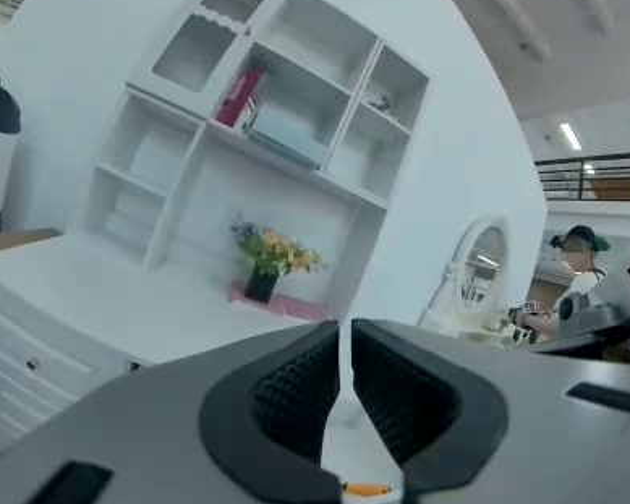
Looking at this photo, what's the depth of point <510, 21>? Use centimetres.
About 256.4 cm.
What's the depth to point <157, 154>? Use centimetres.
About 82.2 cm.
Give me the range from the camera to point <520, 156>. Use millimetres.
About 1479 mm.
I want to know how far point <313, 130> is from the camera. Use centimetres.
About 96.3 cm.
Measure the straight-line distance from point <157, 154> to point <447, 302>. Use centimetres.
About 166.8 cm.
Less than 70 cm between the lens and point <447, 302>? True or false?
False.
